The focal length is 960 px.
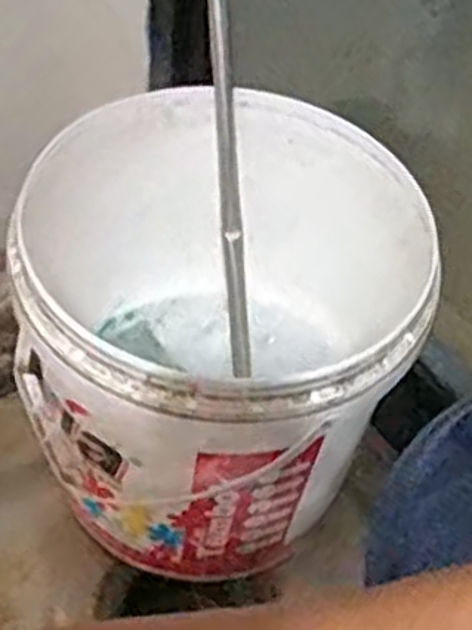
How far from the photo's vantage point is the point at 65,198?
0.804 metres

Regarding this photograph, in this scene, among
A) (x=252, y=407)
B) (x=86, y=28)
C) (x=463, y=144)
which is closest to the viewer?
(x=252, y=407)

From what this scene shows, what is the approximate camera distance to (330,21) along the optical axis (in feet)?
2.464

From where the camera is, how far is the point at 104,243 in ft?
2.807

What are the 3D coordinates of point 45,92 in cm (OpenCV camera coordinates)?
(-23.7, -27.7, 119.3)

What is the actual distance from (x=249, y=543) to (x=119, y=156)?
333mm

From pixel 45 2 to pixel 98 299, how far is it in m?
0.434

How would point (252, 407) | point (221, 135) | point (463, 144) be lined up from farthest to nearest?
1. point (221, 135)
2. point (463, 144)
3. point (252, 407)

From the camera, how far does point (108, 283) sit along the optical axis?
0.888 meters

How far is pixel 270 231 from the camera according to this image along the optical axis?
851mm

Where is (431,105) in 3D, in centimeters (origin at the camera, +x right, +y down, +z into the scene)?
(14.7, -15.8, 71.5)

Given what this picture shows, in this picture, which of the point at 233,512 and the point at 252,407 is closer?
the point at 252,407

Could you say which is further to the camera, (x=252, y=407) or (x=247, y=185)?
(x=247, y=185)

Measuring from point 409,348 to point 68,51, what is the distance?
705 mm

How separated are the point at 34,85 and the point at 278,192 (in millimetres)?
488

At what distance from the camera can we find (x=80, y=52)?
117.7cm

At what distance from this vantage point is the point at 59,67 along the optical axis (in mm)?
1185

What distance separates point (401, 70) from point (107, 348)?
1.034 ft

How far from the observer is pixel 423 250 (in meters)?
0.722

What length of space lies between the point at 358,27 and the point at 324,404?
12.18 inches

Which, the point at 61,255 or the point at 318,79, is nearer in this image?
the point at 318,79

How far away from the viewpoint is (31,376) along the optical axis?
77.7 centimetres

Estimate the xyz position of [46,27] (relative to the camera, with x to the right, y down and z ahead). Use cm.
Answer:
(-22.7, -34.6, 114.9)
